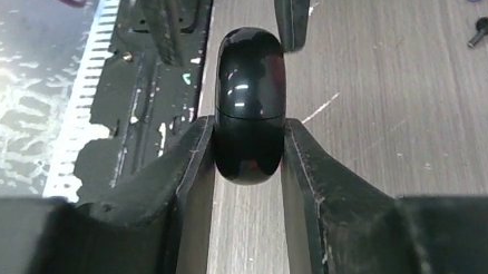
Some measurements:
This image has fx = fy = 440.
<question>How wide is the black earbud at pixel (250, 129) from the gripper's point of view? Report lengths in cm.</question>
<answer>1.9 cm</answer>
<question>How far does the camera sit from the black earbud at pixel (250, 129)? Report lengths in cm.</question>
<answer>11.7 cm</answer>
